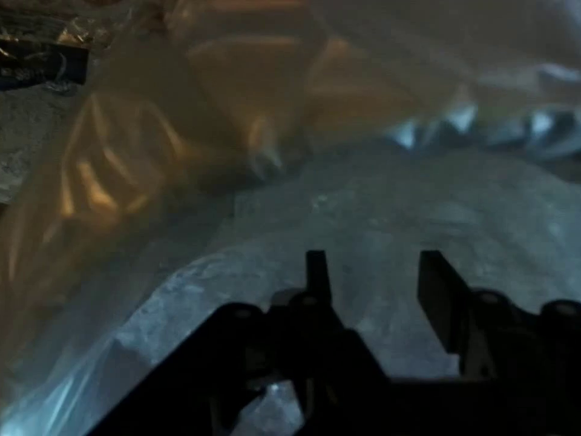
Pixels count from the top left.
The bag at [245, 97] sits 8.0 centimetres from the camera.
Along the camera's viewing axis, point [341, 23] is 8.1 centimetres out.
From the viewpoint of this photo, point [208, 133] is 8.0 centimetres away.
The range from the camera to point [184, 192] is 7.8 centimetres.
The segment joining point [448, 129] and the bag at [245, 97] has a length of 3.6 centimetres.
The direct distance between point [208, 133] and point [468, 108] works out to 4.5 centimetres.
